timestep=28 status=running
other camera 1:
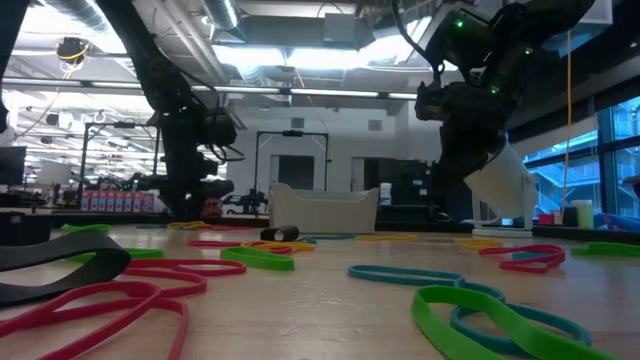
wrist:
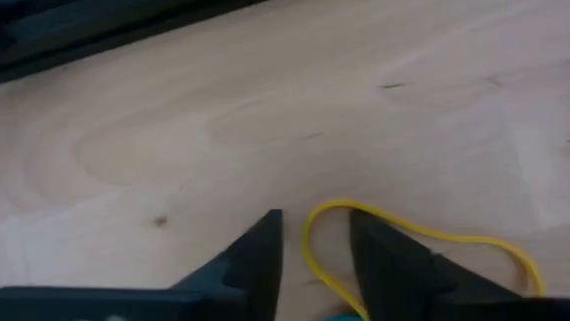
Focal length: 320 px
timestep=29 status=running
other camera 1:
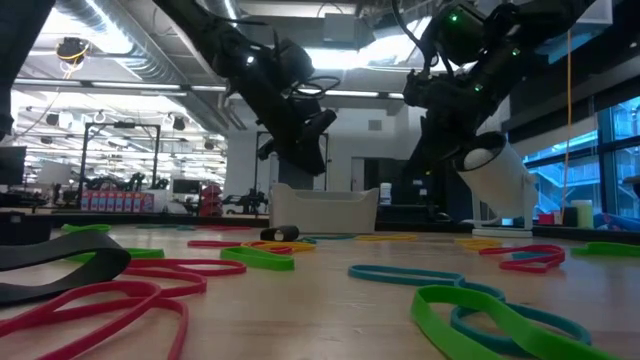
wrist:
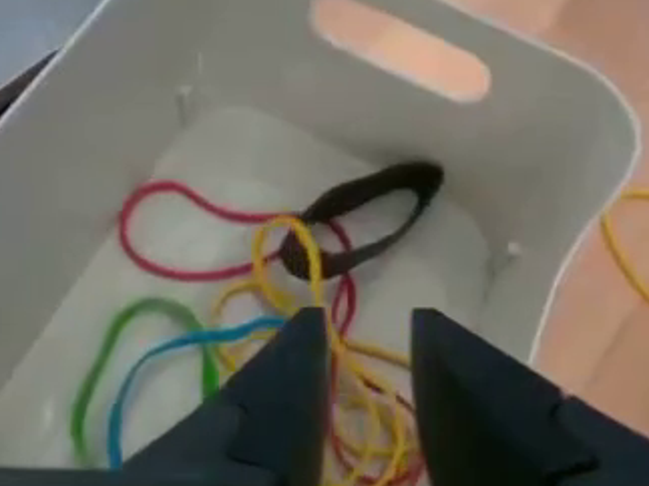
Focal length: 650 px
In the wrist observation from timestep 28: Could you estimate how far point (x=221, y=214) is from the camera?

It's about 10.3 cm away.

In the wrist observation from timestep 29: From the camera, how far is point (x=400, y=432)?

The depth is 20.5 cm.

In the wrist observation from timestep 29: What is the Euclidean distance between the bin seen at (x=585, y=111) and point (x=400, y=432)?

Close to 10.9 cm.

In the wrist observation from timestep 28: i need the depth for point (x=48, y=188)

It's roughly 10.9 cm from the lens.

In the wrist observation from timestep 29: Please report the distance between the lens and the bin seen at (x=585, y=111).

Roughly 17.8 cm from the viewpoint.

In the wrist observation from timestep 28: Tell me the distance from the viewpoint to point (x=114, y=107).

Estimated at 10.8 cm.

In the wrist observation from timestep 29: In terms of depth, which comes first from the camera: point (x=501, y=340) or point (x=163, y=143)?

Point (x=501, y=340) is closest.

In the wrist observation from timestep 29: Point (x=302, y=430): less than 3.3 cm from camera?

no

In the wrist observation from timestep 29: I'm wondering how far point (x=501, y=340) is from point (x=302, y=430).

About 13.5 cm.

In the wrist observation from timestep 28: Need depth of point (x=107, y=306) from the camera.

3.4 cm.

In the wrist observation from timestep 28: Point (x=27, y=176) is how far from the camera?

10.9 cm or so.

